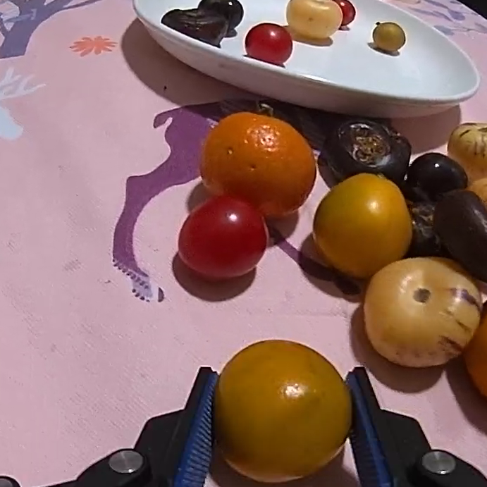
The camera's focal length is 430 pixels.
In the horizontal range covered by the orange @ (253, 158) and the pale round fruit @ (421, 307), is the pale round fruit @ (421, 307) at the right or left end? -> right
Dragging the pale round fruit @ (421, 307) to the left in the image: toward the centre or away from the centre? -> toward the centre
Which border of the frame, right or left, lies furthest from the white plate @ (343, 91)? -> left
